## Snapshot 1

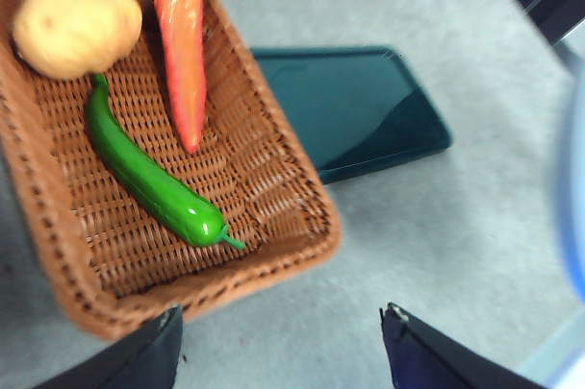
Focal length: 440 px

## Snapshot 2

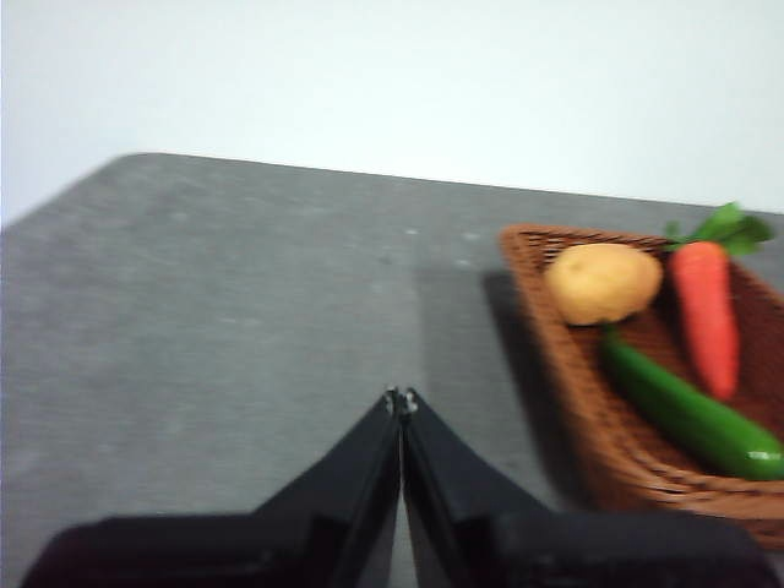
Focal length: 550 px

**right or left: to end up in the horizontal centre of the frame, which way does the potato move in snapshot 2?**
left

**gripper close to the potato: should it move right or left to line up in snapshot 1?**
left

